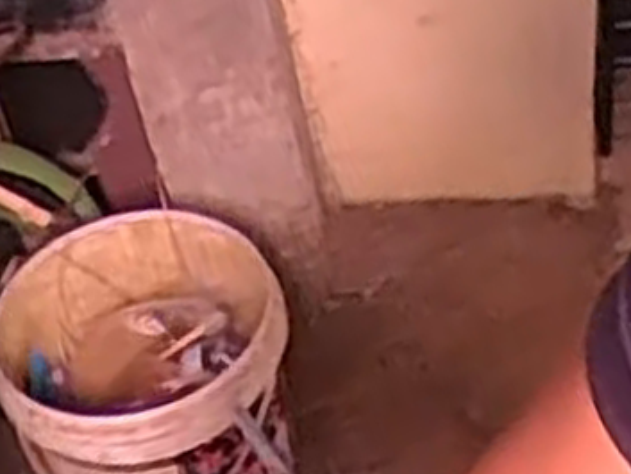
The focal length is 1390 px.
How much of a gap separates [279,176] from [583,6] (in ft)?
1.642

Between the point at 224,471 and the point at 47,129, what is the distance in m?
0.519

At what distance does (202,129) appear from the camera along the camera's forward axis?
1.684 metres

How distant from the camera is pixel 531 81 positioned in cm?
196.2

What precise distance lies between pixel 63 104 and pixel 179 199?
0.186 metres

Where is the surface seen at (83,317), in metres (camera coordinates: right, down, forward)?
(-0.263, 0.091, 1.620)

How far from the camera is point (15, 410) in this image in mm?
1478

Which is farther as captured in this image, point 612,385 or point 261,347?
point 261,347

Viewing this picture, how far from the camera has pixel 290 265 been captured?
187.9 centimetres

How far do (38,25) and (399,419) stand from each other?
66.6 centimetres

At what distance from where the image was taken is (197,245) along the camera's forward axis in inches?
63.88

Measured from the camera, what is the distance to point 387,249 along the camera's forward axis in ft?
6.464

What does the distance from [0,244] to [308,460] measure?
1.544 feet

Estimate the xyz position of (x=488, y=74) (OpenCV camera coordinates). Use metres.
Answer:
(0.242, -0.228, 1.938)

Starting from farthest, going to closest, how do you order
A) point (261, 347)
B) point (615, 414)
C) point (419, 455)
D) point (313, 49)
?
point (313, 49) > point (419, 455) > point (261, 347) > point (615, 414)

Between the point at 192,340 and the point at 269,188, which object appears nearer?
the point at 192,340

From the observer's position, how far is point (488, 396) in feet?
5.972

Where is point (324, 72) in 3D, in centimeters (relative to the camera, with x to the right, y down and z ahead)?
(1.2, -22.0, 186.6)

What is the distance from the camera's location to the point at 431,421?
5.907ft

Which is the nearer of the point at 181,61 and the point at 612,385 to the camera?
the point at 612,385

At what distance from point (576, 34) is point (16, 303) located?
869mm

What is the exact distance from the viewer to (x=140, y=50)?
5.138ft

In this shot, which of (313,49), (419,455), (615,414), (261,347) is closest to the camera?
(615,414)
